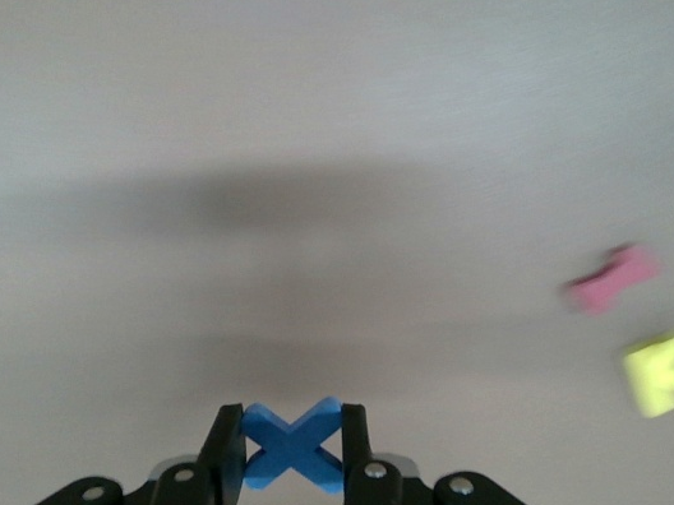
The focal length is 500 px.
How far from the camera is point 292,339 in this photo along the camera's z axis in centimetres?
22.9

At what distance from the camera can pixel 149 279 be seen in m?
0.227

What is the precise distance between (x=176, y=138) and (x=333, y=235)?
0.080 m

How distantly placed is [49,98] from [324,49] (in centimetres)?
12.3

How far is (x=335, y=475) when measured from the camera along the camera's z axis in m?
0.150

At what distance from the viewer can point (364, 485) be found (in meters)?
0.111

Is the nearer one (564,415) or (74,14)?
(74,14)

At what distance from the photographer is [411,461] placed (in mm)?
230

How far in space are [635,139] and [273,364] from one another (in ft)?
0.601

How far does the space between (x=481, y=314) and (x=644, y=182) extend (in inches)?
3.38

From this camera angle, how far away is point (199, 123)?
0.211m

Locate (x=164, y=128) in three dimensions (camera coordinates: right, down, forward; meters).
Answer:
(-0.075, -0.054, 0.212)

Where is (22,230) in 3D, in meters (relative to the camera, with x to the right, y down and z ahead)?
(-0.147, -0.010, 0.225)

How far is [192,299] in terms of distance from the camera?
228 millimetres

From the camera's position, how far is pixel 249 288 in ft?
0.739

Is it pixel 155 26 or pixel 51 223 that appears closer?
pixel 155 26

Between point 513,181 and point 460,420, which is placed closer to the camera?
point 513,181

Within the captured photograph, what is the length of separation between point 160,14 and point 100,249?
107 millimetres

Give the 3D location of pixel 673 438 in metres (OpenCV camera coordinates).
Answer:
(0.153, 0.085, 0.228)

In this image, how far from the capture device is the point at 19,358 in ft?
0.785

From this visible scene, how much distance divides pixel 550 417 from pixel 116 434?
0.211 metres
